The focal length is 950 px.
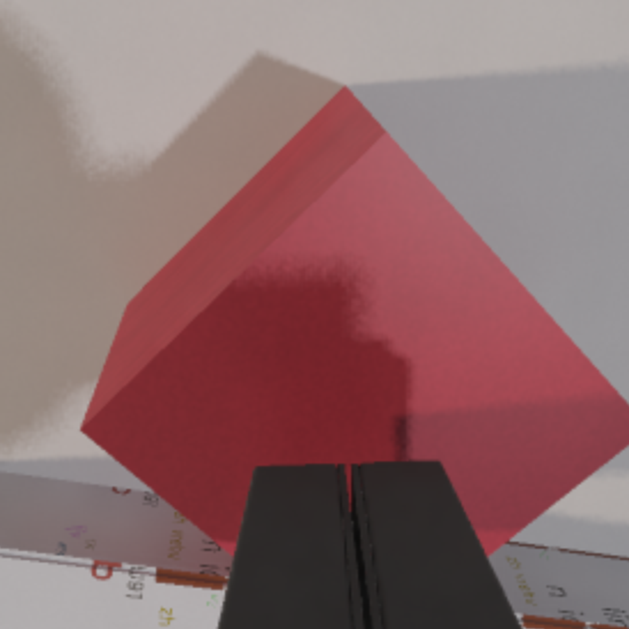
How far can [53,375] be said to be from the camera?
167 mm

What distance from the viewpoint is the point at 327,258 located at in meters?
0.111

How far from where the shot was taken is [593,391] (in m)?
0.118

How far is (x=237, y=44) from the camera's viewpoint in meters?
0.152

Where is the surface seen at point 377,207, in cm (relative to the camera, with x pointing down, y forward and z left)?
(-1.2, 10.9, -0.7)

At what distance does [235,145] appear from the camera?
0.157m

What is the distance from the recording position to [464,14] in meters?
0.153

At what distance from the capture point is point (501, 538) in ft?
0.407

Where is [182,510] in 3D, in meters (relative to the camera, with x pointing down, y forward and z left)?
(0.025, 0.120, 0.017)

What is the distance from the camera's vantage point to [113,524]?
16.2 cm

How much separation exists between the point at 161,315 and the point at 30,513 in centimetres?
5.4

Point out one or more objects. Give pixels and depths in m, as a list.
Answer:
- cube (350, 347): 0.114 m
